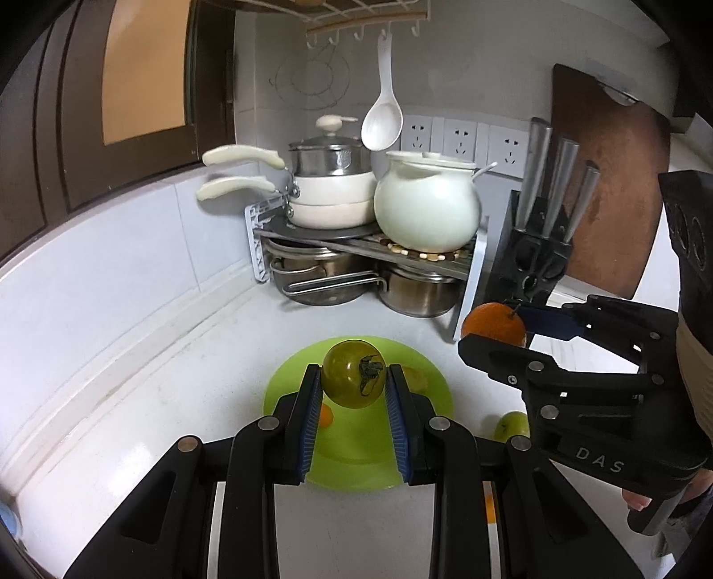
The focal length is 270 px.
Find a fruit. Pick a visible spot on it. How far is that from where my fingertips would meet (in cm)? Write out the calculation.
Where the fingertips would meet: pixel (353, 373), depth ≈ 13.1 cm
Fruit: pixel (354, 373), depth ≈ 10.4 cm
Ahead = object depth - fingertip depth = 10.4 - 13.1 = -2.7 cm
Right of the fingertips ≈ 0.1 cm
Down from the fingertips ≈ -0.7 cm
Straight-line distance = √(ahead² + right² + down²) = √((-2.7)² + 0.1² + (-0.7)²) = 2.8 cm
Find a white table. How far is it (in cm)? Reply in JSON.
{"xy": [178, 379], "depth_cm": 33.1}
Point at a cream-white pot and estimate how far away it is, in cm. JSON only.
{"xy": [426, 203], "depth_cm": 30.8}
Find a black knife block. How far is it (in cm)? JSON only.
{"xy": [530, 263], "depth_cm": 28.5}
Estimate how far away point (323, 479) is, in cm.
22.0
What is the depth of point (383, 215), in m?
0.352
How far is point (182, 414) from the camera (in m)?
0.283
